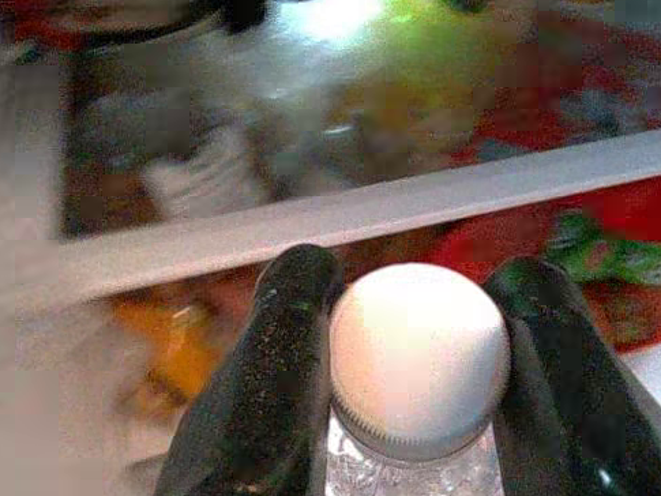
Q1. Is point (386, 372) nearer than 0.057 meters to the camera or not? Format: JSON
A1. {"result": false}

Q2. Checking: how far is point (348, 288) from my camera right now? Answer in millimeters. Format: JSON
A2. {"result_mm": 90}

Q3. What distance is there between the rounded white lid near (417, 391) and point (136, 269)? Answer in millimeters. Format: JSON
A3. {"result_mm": 241}

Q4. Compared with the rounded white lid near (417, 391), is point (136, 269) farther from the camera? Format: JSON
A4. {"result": true}

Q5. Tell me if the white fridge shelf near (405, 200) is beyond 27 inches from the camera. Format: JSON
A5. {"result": false}

